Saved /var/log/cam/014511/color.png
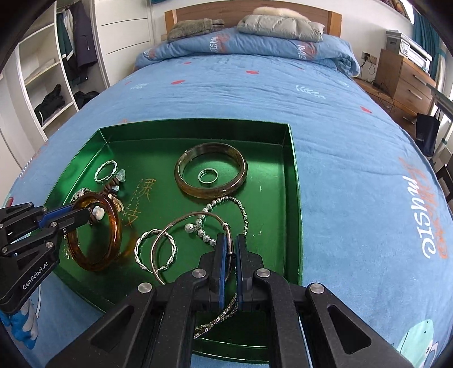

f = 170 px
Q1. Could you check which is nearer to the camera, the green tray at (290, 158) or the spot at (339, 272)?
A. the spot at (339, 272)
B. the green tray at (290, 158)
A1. A. the spot at (339, 272)

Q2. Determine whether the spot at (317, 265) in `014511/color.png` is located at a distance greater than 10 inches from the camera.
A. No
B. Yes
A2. A. No

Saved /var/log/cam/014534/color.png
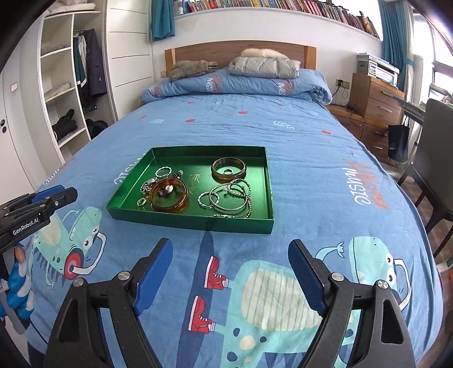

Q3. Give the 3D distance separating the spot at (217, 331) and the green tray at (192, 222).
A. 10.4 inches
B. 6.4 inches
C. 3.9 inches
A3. B. 6.4 inches

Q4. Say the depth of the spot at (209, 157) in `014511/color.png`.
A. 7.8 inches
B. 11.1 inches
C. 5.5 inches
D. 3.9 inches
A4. A. 7.8 inches

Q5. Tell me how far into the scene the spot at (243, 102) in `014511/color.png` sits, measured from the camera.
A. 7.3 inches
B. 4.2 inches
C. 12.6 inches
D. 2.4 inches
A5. C. 12.6 inches

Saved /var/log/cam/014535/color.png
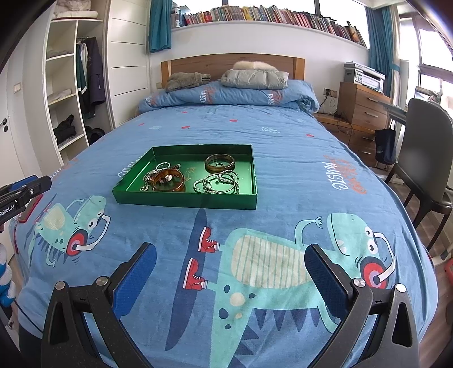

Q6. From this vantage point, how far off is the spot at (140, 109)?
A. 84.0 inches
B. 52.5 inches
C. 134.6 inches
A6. B. 52.5 inches

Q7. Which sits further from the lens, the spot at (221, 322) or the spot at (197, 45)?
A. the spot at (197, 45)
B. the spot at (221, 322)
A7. A. the spot at (197, 45)

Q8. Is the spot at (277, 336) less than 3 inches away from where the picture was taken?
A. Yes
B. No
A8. B. No

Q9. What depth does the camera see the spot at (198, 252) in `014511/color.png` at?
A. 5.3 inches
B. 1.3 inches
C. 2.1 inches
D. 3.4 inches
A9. A. 5.3 inches

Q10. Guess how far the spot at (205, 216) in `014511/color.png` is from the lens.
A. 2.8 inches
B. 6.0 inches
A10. B. 6.0 inches

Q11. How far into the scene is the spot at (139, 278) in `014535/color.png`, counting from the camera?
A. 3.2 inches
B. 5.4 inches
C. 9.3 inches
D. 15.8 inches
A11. A. 3.2 inches

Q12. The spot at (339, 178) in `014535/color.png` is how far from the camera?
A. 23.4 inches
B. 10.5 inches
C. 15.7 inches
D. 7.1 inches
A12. C. 15.7 inches

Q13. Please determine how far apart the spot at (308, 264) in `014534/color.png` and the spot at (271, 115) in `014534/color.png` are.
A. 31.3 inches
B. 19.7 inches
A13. A. 31.3 inches

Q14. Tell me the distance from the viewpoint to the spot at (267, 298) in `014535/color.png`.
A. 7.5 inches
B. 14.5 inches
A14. A. 7.5 inches

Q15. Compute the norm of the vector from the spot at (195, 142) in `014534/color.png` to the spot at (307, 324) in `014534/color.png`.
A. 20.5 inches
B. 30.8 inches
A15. A. 20.5 inches

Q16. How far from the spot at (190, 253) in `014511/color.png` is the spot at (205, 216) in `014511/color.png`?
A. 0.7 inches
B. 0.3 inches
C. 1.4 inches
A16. C. 1.4 inches

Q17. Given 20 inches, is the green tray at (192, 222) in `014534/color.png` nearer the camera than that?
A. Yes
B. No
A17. A. Yes

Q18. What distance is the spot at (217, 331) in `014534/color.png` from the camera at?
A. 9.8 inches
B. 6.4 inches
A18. B. 6.4 inches

